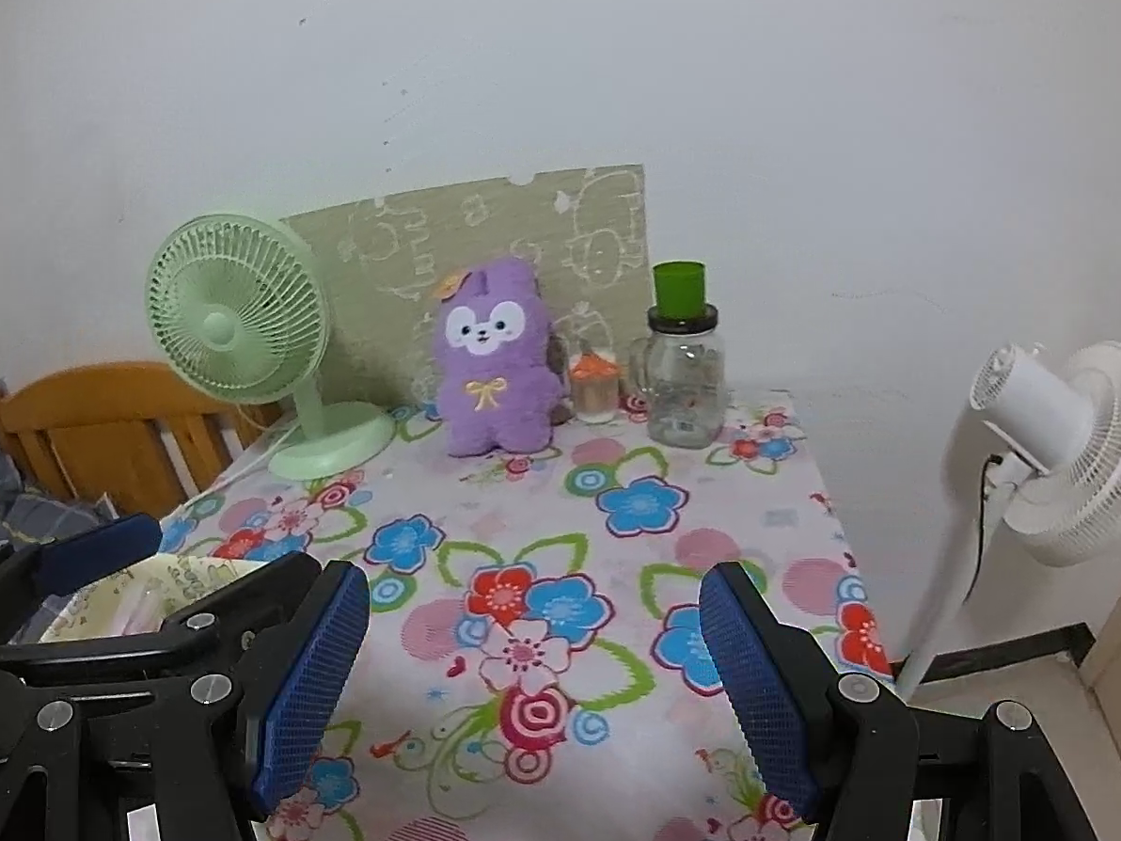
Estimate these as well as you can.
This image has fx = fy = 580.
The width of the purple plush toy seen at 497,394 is 12.1 centimeters.
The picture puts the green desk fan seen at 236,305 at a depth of 50.6 centimeters.
